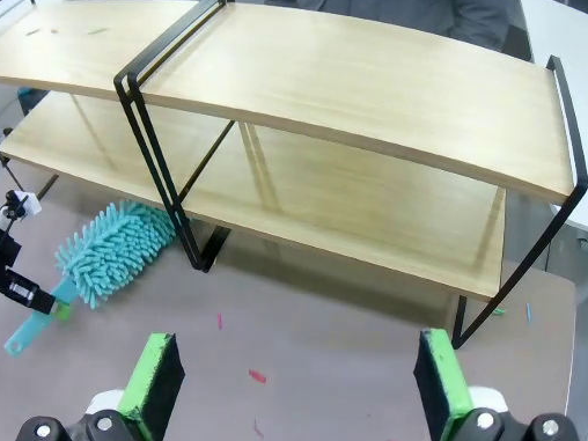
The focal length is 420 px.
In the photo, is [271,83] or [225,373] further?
[225,373]

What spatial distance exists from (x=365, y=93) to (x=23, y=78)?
15.79 inches

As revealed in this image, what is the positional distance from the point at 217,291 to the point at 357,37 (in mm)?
411

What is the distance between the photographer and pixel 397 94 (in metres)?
0.352

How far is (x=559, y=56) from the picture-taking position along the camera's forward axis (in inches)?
38.41

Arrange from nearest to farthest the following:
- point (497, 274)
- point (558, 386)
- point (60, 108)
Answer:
point (497, 274) → point (558, 386) → point (60, 108)

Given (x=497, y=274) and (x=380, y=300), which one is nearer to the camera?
(x=497, y=274)

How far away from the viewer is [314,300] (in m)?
0.610

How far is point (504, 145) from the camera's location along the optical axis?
314 mm

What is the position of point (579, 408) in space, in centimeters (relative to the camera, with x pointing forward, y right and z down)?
(105.6, 94.7, 61.5)

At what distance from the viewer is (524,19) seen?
1.105 metres

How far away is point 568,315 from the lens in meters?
0.569

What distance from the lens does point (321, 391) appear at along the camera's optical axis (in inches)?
20.91

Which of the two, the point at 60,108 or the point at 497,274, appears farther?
the point at 60,108

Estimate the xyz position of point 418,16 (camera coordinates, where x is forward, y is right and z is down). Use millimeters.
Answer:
(713, 238, -391)

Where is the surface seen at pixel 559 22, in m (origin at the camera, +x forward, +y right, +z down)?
(1.111, 0.905, -0.679)

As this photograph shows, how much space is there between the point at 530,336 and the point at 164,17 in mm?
682

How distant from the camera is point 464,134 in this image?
1.055ft

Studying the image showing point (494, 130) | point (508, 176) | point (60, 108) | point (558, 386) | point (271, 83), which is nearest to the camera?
point (508, 176)

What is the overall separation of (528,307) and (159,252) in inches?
23.81

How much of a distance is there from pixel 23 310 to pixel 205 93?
0.531 metres

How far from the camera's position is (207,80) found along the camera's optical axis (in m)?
0.371

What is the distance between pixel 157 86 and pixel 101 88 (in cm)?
6.8
